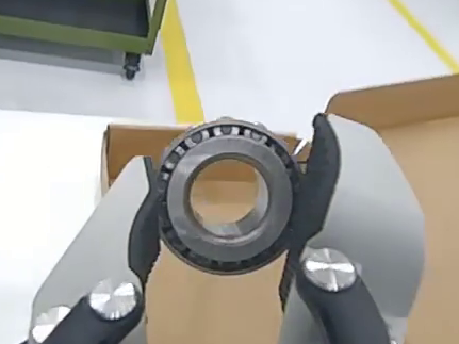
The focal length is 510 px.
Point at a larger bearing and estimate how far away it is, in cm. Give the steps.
Location: (242, 245)
Edge pixels: (228, 119), (228, 273)
Span in pixels = 273 - 119 = 154 px
True span: about 3.7 cm
Distance from the camera = focal length * true span / span in pixels = 510 * 3.7 / 154 = 12.3 cm
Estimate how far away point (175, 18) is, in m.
1.980
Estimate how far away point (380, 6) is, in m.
2.587
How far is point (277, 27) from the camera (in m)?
2.133
